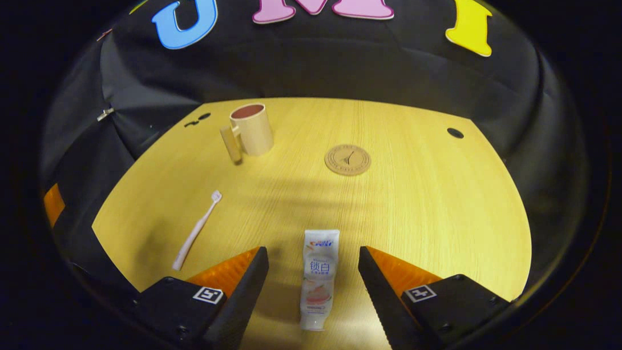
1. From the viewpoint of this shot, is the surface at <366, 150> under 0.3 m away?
no
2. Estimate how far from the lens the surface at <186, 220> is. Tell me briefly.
The distance from the camera to the surface at <186, 220> is 0.275 m.
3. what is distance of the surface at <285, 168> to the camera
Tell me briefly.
The distance from the camera to the surface at <285, 168> is 0.363 m.
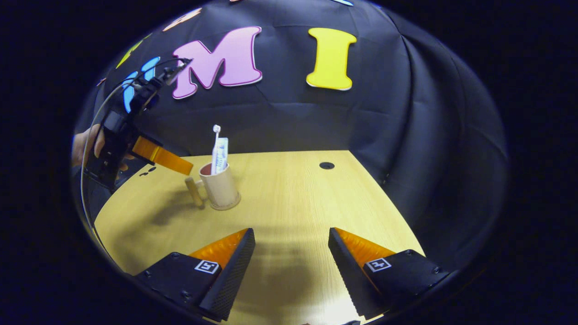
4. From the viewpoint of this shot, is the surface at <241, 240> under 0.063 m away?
no
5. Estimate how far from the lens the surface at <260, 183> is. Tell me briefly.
The distance from the camera to the surface at <260, 183> is 0.440 m.
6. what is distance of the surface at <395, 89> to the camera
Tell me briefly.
The distance from the camera to the surface at <395, 89> is 0.405 m.
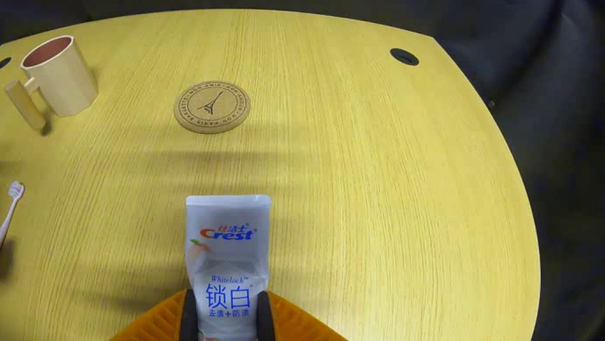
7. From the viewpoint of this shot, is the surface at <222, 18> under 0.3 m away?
no
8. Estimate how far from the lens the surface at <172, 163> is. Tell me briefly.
The distance from the camera to the surface at <172, 163> is 0.271 m.
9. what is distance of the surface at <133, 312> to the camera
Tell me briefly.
The distance from the camera to the surface at <133, 312> is 0.180 m.
